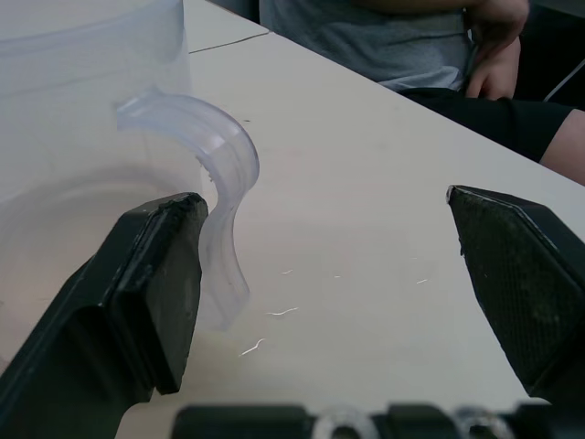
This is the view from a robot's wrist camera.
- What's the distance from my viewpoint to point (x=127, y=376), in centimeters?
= 6.3
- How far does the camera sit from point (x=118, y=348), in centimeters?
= 5.9
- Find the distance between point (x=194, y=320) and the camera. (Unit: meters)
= 0.081
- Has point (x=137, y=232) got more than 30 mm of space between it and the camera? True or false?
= True.
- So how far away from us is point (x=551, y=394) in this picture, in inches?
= 2.5
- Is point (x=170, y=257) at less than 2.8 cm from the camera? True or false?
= False.
